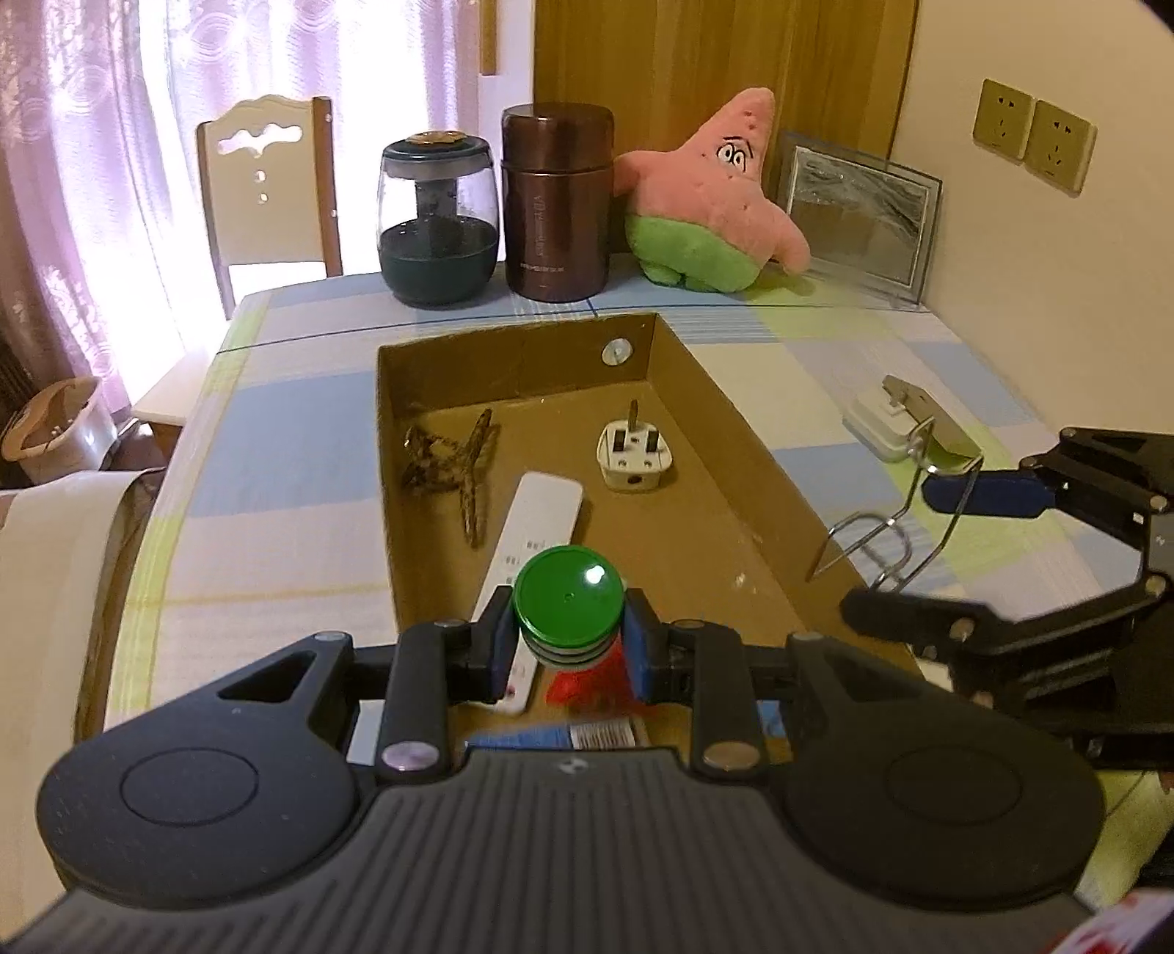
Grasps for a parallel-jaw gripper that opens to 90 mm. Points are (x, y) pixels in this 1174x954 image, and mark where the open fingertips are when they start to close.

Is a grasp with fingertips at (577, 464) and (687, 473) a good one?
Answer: Yes

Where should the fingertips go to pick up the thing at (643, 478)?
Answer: [[582, 454], [681, 459]]

